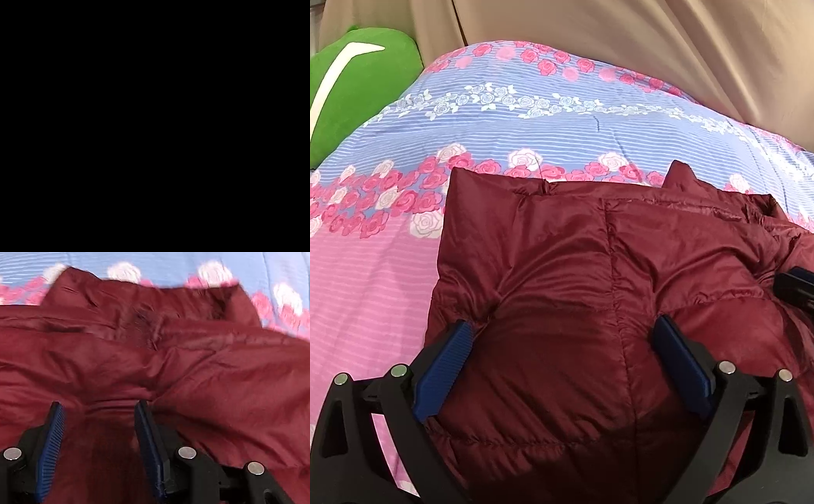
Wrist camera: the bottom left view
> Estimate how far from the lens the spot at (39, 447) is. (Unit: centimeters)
about 7.8 centimeters
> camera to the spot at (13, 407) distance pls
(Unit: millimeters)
about 139 millimeters
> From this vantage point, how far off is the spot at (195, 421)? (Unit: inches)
about 5.2 inches
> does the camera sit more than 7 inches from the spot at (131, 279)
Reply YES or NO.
YES
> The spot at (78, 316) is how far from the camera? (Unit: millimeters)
about 173 millimeters
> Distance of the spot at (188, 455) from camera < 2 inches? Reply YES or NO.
NO
